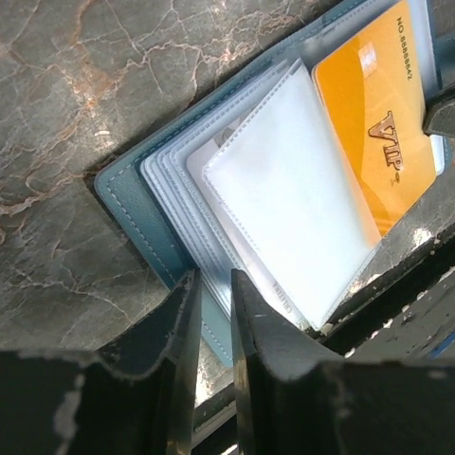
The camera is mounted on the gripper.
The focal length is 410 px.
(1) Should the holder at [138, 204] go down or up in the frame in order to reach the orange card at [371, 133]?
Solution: Up
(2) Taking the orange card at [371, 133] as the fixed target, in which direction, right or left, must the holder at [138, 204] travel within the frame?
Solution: Right
